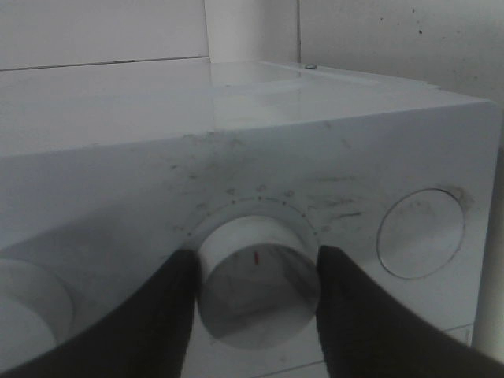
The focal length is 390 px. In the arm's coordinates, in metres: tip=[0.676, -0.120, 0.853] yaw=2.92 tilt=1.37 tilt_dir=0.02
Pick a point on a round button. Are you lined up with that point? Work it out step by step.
Round button: at (420, 233)
Spot straight below the gripper: (252, 275)
Error right in the image ≈ -0.010 m (as if seen from straight overhead; perspective puts the point's pixel right of the landing spot)
Error up in the image ≈ -0.003 m
Image right, in the arm's axes = (cos(yaw), sin(yaw)) = (cos(2.92), sin(2.92)) = (-0.976, 0.220)
Image up, in the arm's axes = (-sin(yaw), cos(yaw)) = (-0.220, -0.976)
Move = error right · image right + error up · image up = -0.010 · (-0.976, 0.220) + (-0.003) · (-0.220, -0.976) = (0.010, 0.001) m
Target = tip + move = (0.676, -0.120) + (0.010, 0.001) = (0.686, -0.119) m
Length of the move = √(0.010² + 0.001²) = 0.010 m
Lined up (within 0.02 m)? 0.010 < 0.02, so yes
